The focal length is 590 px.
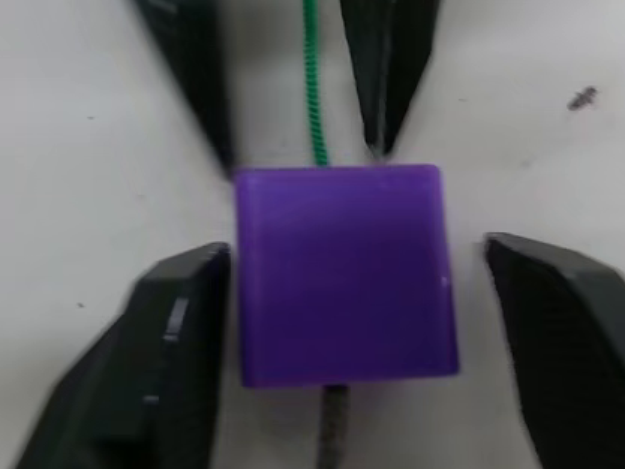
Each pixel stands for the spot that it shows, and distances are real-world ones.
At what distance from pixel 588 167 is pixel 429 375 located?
5.2 cm

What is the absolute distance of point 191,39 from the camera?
82 millimetres

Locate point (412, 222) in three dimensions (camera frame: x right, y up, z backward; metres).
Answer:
(0.015, 0.002, -0.089)

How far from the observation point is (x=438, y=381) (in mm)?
94

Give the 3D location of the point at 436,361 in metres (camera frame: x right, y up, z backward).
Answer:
(0.018, -0.018, -0.085)

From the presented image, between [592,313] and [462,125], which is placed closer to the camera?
[592,313]

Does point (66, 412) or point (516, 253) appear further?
point (516, 253)

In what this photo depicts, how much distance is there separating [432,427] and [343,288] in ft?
0.087

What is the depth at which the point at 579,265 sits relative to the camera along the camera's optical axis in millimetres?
81

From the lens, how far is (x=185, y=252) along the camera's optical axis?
0.099m

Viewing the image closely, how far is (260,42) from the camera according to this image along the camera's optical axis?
10.8 centimetres

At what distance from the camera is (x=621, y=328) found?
68 millimetres

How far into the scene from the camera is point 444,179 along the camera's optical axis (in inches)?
4.08

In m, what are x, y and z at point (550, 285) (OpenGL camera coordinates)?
(0.033, -0.007, -0.081)

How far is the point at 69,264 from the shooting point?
0.323 ft

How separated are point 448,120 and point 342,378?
0.051 m

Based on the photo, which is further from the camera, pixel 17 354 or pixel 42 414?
pixel 17 354

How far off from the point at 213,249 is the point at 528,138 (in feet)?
0.198

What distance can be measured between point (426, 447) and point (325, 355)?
0.074 feet

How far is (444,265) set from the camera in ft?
0.290

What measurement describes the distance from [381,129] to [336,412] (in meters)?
0.044
